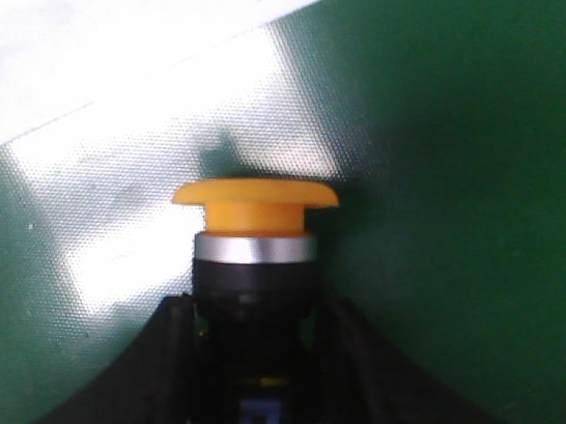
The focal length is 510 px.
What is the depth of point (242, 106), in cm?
14.4
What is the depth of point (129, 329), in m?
0.15
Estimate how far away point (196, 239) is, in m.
0.12
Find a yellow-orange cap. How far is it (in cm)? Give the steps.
Position in the image: (244, 207)
Opposite edges: (255, 178), (255, 235)
Apparent size = 235 - 178 = 57 px
Actual size ≈ 1.3 cm
Depth = focal length · actual size / apparent size = 510 · 1.3 / 57 = 11.6 cm
